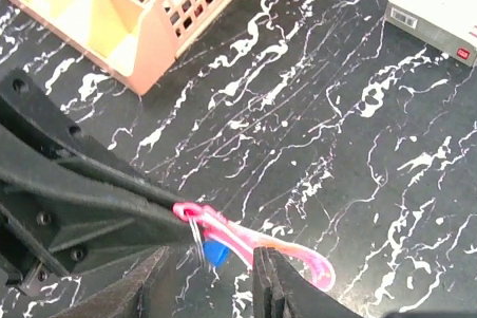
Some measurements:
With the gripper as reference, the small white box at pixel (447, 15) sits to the right.
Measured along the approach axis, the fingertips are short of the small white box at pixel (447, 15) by 13.4 in.
